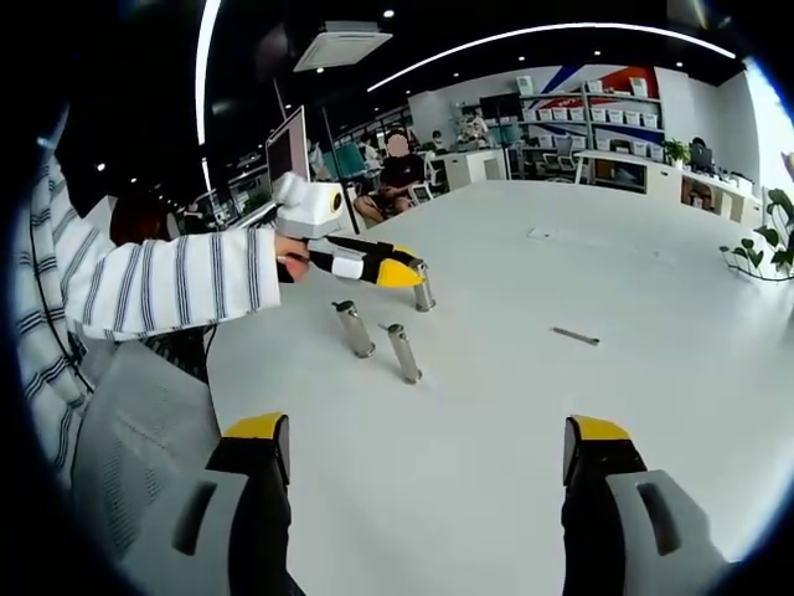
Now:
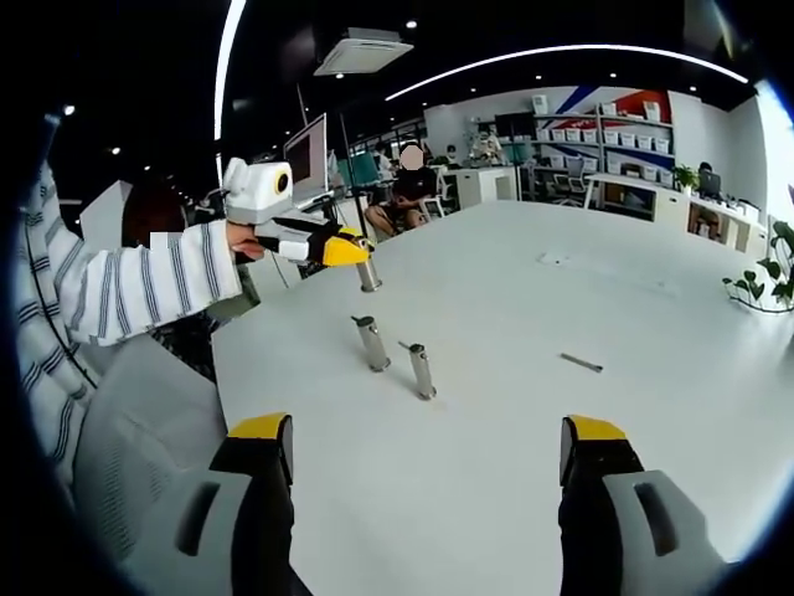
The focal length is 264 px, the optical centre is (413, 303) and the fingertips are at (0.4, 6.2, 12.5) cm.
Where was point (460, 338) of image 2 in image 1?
[446, 317]
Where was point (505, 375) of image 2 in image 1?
[494, 353]
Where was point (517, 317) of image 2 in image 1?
[506, 293]
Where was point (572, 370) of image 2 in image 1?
[566, 345]
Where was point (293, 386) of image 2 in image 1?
[280, 377]
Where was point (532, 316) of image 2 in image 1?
[521, 291]
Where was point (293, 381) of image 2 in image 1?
[279, 372]
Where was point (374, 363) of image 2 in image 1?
[357, 348]
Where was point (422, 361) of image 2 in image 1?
[402, 342]
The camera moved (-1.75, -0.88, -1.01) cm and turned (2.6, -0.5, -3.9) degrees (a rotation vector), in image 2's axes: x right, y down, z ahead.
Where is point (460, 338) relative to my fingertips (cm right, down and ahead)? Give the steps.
Same point in image 1: (446, 317)
Lens distortion: too large to triangulate
Estimated depth ~ 32.2 cm
Right of the camera = (x - centre x) * depth / focal length = (460 - 413) * 32.2 / 264 = 5.7 cm
Down from the camera = (y - centre y) * depth / focal length = (338 - 303) * 32.2 / 264 = 4.3 cm
From the fingertips = (right, down, depth) - fingertips = (5.7, 4.3, 32.2) - (0.4, 6.2, 12.5) = (5.3, -1.9, 19.7) cm
Between the fingers? no
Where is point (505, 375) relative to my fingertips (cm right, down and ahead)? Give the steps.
Same point in image 1: (494, 353)
Lens distortion: too large to triangulate
Estimated depth ~ 25.6 cm
Right of the camera ~ 9.5 cm
Down from the camera ~ 7.5 cm
From the fingertips = (right, down, depth) - fingertips = (9.5, 7.5, 25.6) - (0.4, 6.2, 12.5) = (9.1, 1.3, 13.1) cm
Between the fingers? no
